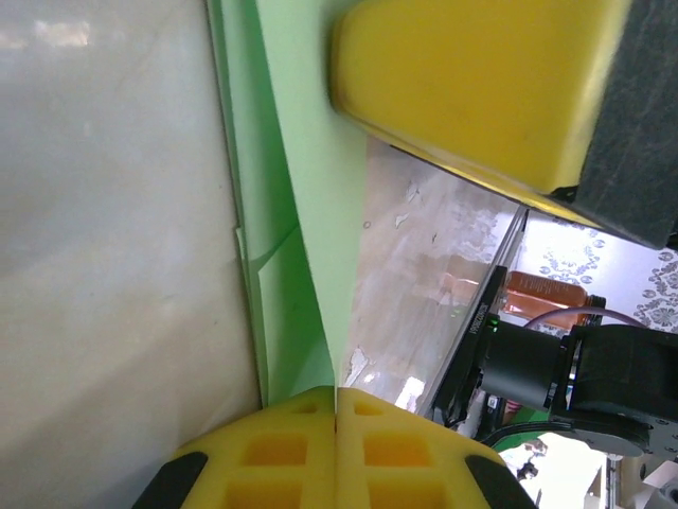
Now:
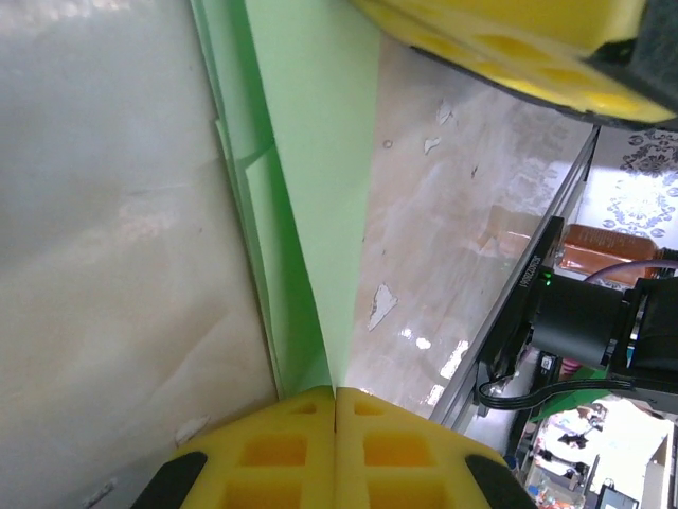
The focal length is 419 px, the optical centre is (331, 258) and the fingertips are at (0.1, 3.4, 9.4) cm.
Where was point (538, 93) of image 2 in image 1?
[497, 190]
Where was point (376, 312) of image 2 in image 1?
[351, 374]
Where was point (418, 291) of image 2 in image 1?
[386, 349]
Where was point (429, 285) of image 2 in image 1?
[395, 343]
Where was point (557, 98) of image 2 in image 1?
[512, 195]
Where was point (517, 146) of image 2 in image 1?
[469, 208]
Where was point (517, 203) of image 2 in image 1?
[468, 257]
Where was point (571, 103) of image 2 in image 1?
[522, 200]
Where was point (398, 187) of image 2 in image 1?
[374, 260]
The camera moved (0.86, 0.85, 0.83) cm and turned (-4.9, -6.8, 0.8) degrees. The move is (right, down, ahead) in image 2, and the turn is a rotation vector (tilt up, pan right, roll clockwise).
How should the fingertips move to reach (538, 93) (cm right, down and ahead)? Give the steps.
Match in image 1: (497, 190)
Lens distortion: small
Without the rotation = (497, 190) rotated by (4.9, 6.8, -0.8) degrees = (560, 145)
Disparity in y = 145 - 93 = 52 px
Pixels from centre = 145 - 258 = -113 px
Depth = (focal length · move down - pixels from centre · move ahead) / disparity = (419 · 0.85 - (-113) · 0.83) / 52 = (356.15 - (-93.79)) / 52 = 449.94 / 52 = 8.7 cm
Right of the camera = (x - centre x) · depth / focal length = (538 - 331) · 8.7 / 419 = 4.3 cm
Down from the camera = (y - centre y) · depth / focal length = (93 - 258) · 8.7 / 419 = -3.4 cm
From the fingertips = (right, down, depth) - fingertips = (4.3, -3.4, 8.7) - (0.1, 3.4, 9.4) = (4.2, -6.8, -0.7) cm
Is that point where the fingertips would close? no
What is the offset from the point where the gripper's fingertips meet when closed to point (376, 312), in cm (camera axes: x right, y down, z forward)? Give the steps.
Match in image 1: (351, 374)
Lens distortion: small
Without the rotation = (351, 374) rotated by (4.9, 6.8, -0.8) degrees = (402, 337)
Disparity in x = 402 - 376 = 26 px
Pixels from centre = 402 - 331 = 71 px
Depth = (focal length · move right - pixels from centre · move ahead) / disparity = (419 · 0.86 - 71 · 0.83) / 26 = (360.34 - 58.93) / 26 = 301.41 / 26 = 11.6 cm
Right of the camera = (x - centre x) · depth / focal length = (376 - 331) · 11.6 / 419 = 1.2 cm
Down from the camera = (y - centre y) · depth / focal length = (312 - 258) · 11.6 / 419 = 1.5 cm
From the fingertips = (right, down, depth) - fingertips = (1.2, 1.5, 11.6) - (0.1, 3.4, 9.4) = (1.1, -1.9, 2.2) cm
Is that point where the fingertips would close? no
